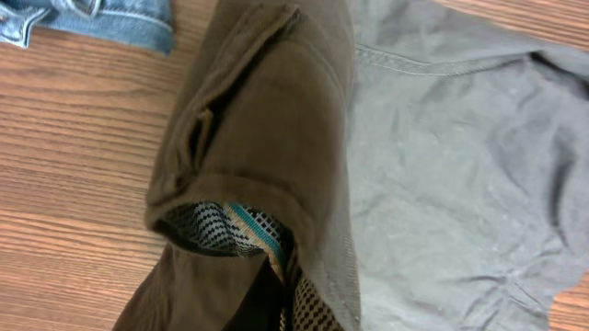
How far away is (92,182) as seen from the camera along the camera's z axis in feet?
0.817

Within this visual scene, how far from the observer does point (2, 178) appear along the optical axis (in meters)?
0.245

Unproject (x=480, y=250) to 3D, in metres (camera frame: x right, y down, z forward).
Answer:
(0.177, 0.081, 0.283)

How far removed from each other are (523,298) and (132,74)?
41.8cm

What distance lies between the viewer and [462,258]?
285mm

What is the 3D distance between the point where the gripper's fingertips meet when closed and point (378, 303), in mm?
234

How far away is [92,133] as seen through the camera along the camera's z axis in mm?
238

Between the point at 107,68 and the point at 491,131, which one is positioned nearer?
the point at 107,68

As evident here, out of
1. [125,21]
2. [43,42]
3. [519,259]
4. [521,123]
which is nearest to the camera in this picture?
[125,21]

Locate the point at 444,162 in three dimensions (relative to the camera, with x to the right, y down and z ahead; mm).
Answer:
(128, -4, 256)

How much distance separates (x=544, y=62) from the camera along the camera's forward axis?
9.25 inches

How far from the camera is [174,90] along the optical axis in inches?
9.06

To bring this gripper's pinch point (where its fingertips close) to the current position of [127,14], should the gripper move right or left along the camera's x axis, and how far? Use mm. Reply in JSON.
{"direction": "left", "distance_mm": 101}

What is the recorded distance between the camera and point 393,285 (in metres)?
0.288

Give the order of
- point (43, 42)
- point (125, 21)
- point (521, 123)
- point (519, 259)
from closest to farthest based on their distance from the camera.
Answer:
point (125, 21)
point (43, 42)
point (521, 123)
point (519, 259)

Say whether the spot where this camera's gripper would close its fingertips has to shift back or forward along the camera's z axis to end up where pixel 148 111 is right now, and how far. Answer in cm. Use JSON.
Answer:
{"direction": "forward", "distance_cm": 13.9}

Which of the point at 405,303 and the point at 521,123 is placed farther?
the point at 405,303

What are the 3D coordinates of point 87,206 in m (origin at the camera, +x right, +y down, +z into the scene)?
(-0.179, 0.034, 0.255)

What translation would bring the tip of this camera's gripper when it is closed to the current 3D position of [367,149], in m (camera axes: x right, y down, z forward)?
(0.061, -0.048, 0.155)

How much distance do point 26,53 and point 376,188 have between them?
29.2 cm

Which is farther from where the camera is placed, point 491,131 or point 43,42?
point 491,131

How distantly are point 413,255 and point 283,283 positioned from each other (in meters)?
0.244

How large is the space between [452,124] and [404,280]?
15.3 centimetres

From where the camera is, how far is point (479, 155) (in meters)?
0.256

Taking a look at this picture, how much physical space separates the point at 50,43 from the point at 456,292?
411mm

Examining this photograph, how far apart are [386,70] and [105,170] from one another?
24.3cm

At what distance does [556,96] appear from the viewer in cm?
24.3
